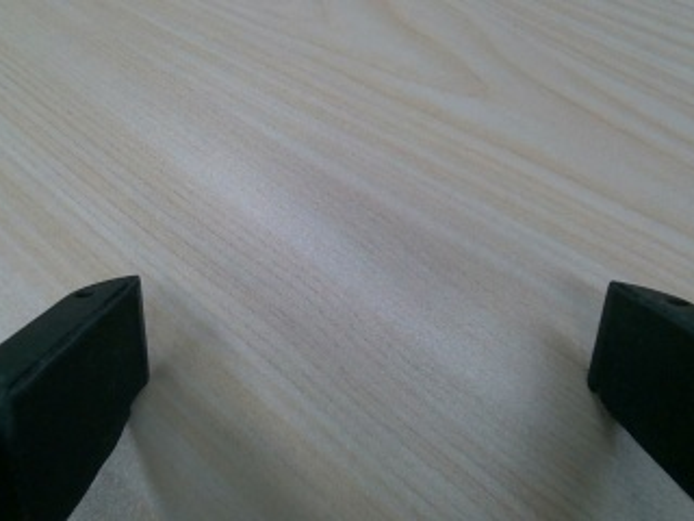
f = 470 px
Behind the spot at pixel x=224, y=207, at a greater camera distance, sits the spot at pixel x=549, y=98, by 22 mm.
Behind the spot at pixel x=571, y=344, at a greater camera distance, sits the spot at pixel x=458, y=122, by 28 mm.
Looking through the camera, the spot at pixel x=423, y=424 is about 95 mm away.
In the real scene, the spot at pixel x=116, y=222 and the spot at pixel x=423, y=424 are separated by 85 mm, point to point.
